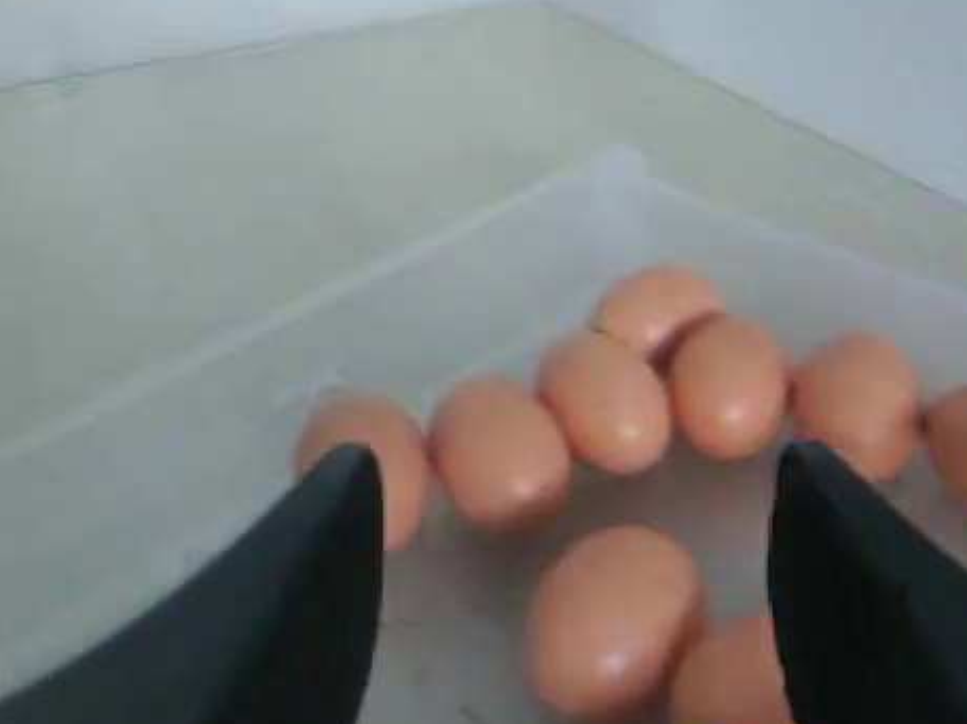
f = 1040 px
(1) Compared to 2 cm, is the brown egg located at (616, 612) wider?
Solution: Yes
